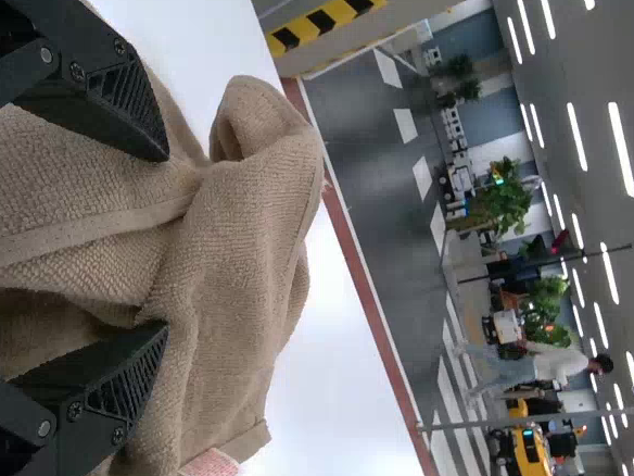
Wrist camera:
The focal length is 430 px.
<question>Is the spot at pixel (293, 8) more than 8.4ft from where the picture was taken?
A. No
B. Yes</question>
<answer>A</answer>
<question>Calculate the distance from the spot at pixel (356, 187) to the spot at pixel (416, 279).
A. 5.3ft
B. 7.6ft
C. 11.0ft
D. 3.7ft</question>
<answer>A</answer>
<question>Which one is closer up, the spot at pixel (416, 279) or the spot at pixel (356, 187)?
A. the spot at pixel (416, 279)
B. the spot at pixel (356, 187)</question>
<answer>B</answer>
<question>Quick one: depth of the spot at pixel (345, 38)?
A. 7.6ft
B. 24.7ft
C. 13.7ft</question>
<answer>A</answer>
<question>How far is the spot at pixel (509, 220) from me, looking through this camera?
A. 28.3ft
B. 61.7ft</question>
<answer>A</answer>
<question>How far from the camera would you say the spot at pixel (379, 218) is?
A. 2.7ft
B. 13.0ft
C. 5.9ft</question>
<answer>B</answer>
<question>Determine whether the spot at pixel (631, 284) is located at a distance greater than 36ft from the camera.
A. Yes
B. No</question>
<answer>B</answer>
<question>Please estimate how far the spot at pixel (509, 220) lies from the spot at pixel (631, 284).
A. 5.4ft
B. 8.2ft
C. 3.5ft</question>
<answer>B</answer>
